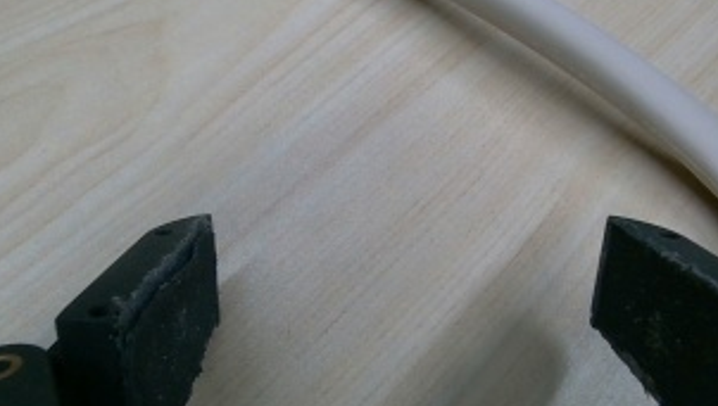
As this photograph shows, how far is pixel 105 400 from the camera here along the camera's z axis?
64 mm

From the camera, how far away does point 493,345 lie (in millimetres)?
109

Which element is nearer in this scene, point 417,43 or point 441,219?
point 441,219

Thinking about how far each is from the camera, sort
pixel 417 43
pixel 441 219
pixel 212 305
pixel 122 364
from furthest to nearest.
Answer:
pixel 417 43 > pixel 441 219 > pixel 212 305 > pixel 122 364

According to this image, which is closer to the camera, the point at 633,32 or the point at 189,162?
the point at 189,162

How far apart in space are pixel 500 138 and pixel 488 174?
0.01 meters

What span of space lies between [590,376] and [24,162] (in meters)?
0.13

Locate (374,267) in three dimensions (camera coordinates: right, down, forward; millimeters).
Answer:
(3, 14, 114)

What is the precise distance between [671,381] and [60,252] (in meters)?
0.12

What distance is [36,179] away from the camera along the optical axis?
0.381ft

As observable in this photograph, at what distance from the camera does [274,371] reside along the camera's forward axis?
0.10 meters

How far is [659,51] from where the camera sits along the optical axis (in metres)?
0.15

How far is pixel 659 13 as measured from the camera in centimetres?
15.7

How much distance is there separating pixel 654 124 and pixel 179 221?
114mm

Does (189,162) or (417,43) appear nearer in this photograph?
(189,162)

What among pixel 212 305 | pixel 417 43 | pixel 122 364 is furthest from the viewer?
pixel 417 43

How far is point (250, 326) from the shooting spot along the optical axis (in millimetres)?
106

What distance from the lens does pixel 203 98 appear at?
0.13 m

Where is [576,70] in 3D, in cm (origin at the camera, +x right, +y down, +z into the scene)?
(5.6, -3.4, 13.2)

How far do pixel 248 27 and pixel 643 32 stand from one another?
0.376 feet

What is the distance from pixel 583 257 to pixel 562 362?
0.083 feet

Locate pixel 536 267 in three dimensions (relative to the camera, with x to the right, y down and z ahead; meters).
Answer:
(0.040, 0.015, 0.117)

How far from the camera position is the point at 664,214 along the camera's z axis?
126mm
